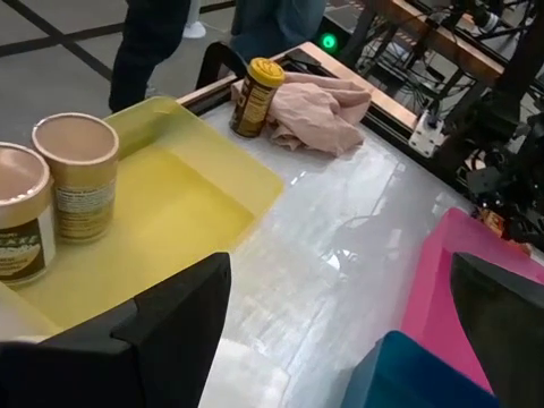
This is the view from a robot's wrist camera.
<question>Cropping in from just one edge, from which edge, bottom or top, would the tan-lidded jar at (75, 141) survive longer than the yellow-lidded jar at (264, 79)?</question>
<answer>top</answer>
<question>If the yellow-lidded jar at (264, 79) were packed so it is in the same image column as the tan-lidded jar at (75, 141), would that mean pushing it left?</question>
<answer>yes</answer>
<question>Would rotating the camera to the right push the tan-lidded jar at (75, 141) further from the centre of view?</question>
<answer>yes</answer>
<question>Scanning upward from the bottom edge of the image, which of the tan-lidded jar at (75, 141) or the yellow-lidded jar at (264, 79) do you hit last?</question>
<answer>the yellow-lidded jar</answer>
